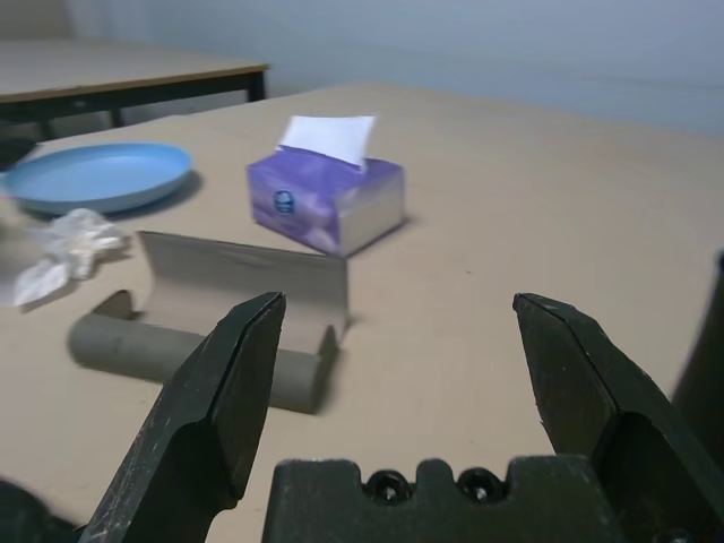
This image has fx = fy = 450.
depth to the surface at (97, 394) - 24.6 cm
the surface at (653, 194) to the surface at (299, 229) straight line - 46.5 cm
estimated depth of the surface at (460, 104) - 102.9 cm
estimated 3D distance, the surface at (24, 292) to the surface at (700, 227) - 63.7 cm
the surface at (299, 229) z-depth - 39.5 cm
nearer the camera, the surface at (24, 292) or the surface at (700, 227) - the surface at (24, 292)
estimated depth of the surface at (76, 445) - 21.7 cm
